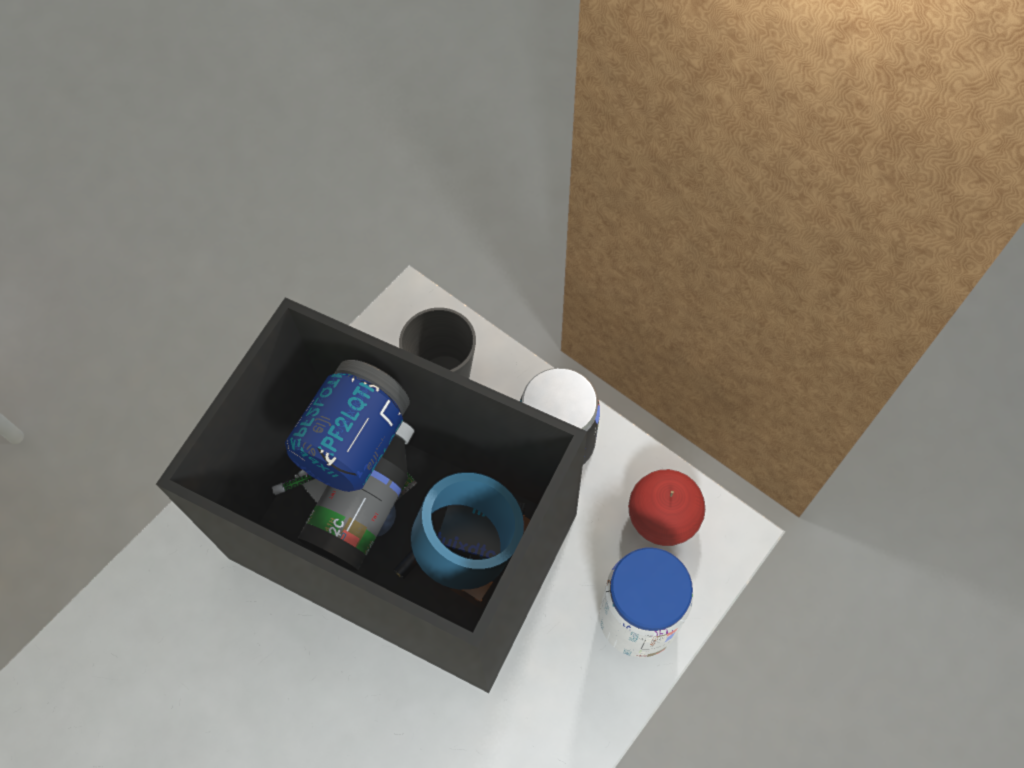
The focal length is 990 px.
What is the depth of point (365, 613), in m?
0.883
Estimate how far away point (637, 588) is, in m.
0.870
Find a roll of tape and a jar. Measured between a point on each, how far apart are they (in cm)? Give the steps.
Roll of tape: pixel (484, 502), depth ≈ 91.1 cm
Jar: pixel (645, 602), depth ≈ 86.4 cm
Difference across the image ≈ 16.4 cm
Depth difference = 91.1 - 86.4 = 4.7 cm
Distance = sqrt(difference across the image^2 + depth difference^2) = sqrt(16.4^2 + 4.7^2) = 17.1 cm
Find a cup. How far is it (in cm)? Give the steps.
Position in the image: (441, 339)
Edge pixels: (408, 320), (474, 350)
Span in the image = sqrt((474 - 408)^2 + (350 - 320)^2) = 72 px
Real span ≈ 7.9 cm
Depth = focal length * real span / span in the image = 990 * 7.9 / 72 = 108.6 cm
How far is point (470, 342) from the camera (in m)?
1.047
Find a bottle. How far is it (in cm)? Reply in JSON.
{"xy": [358, 510], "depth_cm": 88.6}
